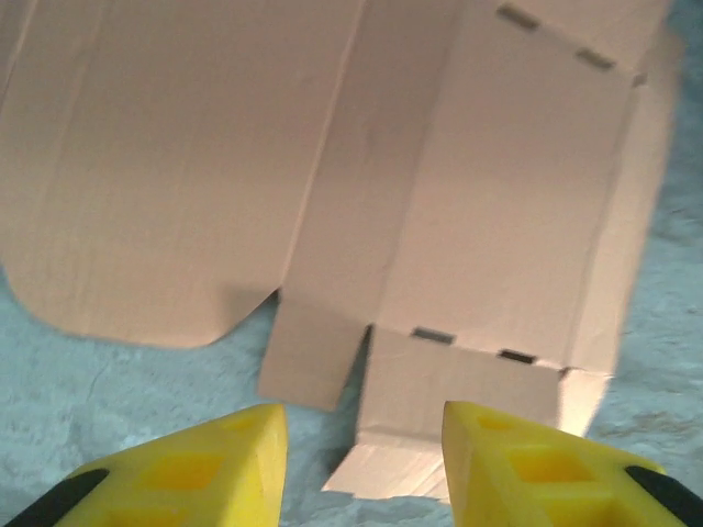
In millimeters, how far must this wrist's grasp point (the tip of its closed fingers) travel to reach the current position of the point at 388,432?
82

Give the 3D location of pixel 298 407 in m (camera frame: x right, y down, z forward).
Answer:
(-0.025, 0.062, 0.185)

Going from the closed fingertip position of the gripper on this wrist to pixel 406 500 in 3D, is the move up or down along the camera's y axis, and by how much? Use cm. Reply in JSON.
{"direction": "down", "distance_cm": 7.7}

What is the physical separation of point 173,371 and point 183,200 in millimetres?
68

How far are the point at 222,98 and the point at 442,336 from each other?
5.24 inches

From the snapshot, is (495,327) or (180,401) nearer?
(180,401)

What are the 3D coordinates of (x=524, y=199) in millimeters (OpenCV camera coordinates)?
(77, -30, 197)

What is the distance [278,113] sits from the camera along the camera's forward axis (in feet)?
0.579

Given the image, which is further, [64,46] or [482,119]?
[482,119]

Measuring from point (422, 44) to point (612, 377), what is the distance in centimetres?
19.8

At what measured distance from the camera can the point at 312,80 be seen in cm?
18.0

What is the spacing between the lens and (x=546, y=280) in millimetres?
202

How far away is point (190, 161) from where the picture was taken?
0.168m

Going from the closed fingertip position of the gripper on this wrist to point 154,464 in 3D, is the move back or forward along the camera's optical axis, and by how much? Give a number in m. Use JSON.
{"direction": "back", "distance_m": 0.026}

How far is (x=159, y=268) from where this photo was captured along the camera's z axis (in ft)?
0.548

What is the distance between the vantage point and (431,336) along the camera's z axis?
0.603ft

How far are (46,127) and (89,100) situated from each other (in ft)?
0.058

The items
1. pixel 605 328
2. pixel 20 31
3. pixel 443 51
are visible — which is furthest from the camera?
pixel 605 328

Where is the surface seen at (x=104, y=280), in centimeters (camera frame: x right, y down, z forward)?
(-9.5, 0.6, 16.2)

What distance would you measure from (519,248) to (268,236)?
4.41 inches

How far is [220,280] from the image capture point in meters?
0.173

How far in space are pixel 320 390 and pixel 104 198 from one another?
11.5 centimetres

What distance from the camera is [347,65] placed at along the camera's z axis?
0.182 metres

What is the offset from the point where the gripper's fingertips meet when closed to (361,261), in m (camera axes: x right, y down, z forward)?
(0.001, -0.036, 0.087)

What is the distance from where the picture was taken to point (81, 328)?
160 millimetres

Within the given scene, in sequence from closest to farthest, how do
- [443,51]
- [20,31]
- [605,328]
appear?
1. [20,31]
2. [443,51]
3. [605,328]

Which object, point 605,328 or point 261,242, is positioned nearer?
point 261,242
